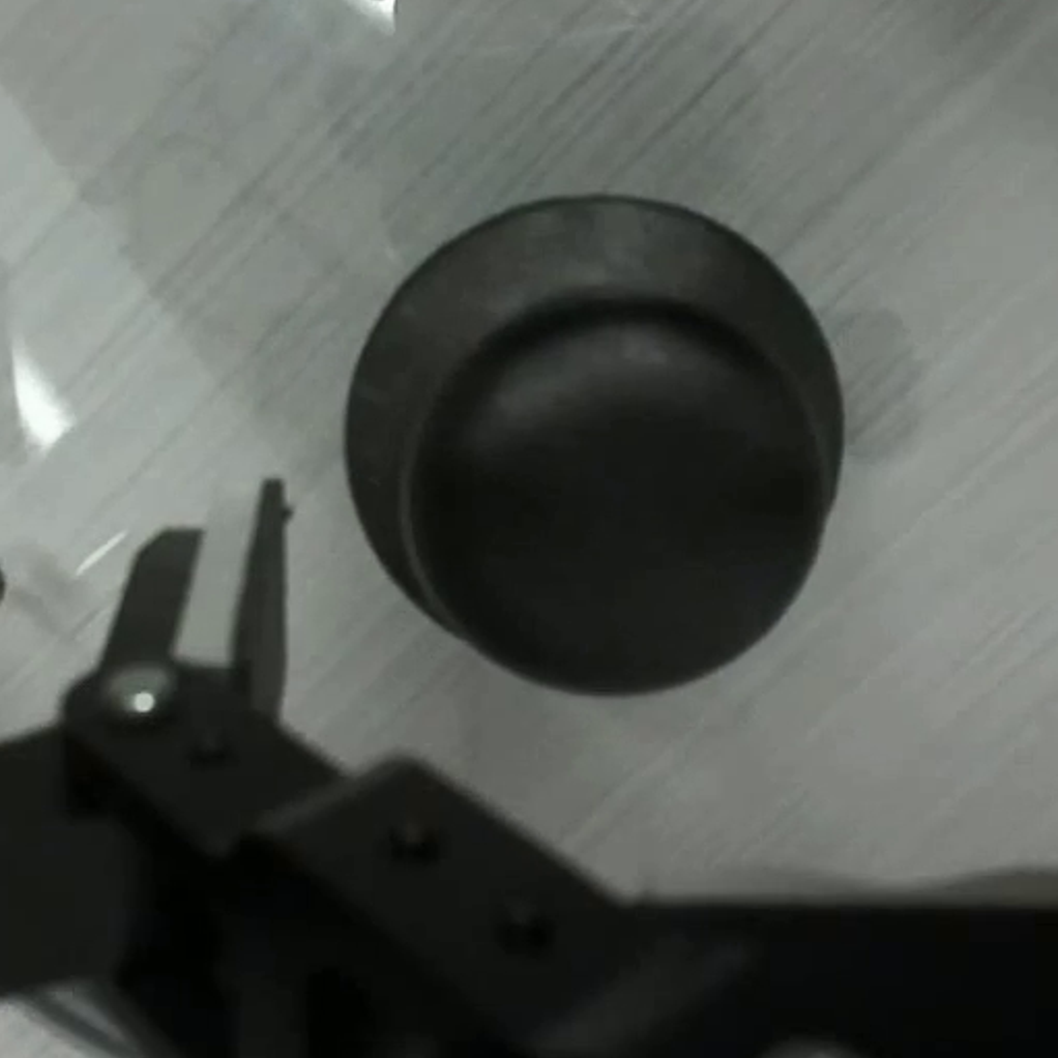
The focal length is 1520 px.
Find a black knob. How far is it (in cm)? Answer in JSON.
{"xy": [595, 437], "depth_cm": 15.6}
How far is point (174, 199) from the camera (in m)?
0.215
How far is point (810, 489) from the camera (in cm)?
15.8
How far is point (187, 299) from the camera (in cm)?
21.9
